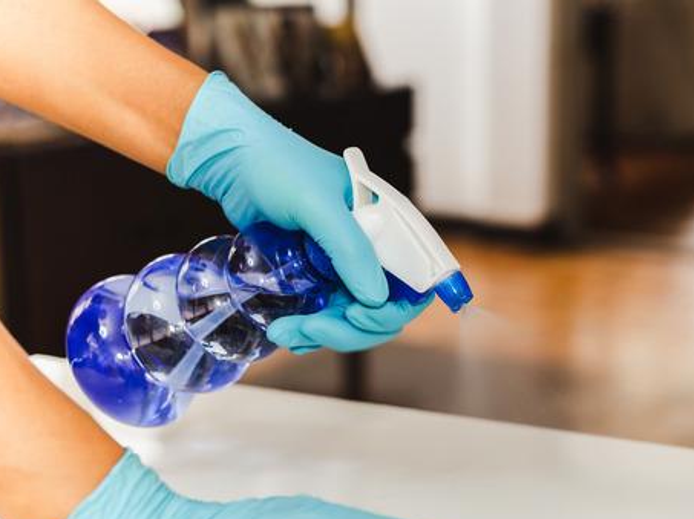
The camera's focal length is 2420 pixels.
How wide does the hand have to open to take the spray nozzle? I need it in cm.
Around 2.7cm
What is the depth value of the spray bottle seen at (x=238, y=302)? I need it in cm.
Around 111.2cm
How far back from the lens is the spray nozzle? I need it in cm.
Around 104.6cm
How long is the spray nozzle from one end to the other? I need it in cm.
Around 8.4cm
